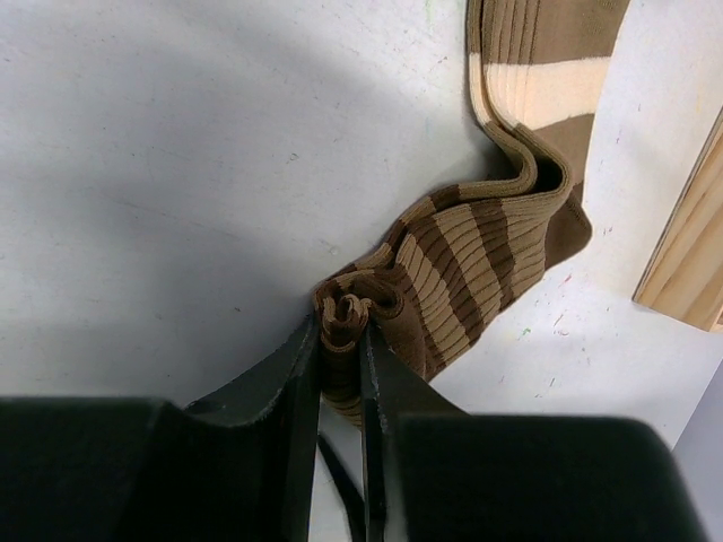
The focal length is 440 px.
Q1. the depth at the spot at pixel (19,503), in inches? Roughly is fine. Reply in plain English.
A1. The z-distance from the camera to the spot at pixel (19,503) is 1 inch.

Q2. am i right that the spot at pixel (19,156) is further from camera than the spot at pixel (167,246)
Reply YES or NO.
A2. NO.

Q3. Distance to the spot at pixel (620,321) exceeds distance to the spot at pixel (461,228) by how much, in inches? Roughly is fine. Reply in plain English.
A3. How much farther the spot at pixel (620,321) is than the spot at pixel (461,228) from the camera: 6 inches.

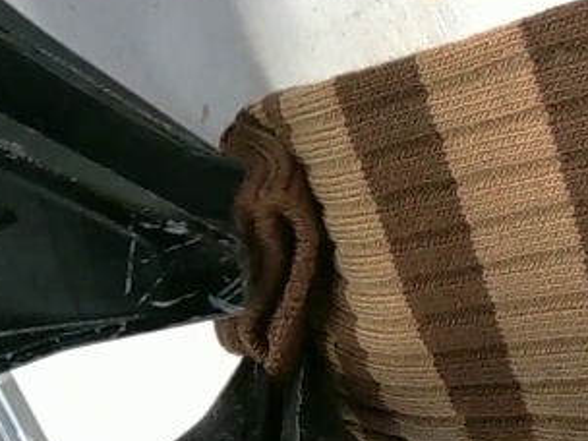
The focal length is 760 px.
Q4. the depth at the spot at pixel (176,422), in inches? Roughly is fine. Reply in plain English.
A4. The z-distance from the camera to the spot at pixel (176,422) is 8 inches.

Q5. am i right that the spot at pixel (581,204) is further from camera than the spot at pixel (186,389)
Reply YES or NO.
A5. NO.

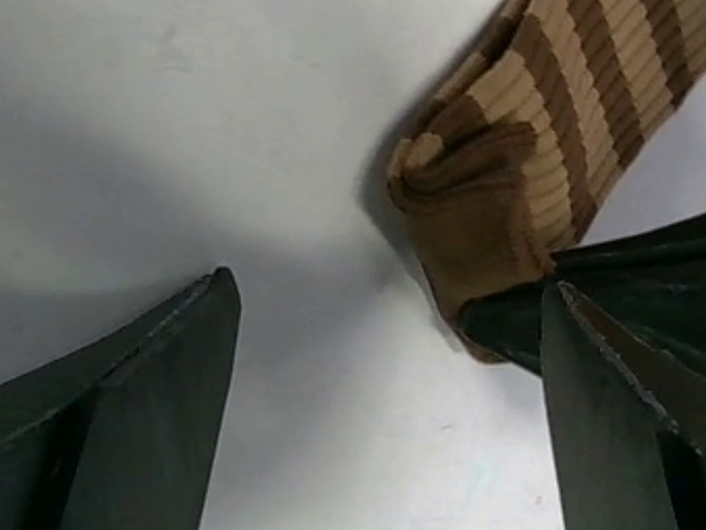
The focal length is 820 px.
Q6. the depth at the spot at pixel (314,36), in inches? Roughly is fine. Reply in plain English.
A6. The z-distance from the camera to the spot at pixel (314,36) is 6 inches.

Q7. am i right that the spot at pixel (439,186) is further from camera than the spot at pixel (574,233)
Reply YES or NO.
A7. NO.

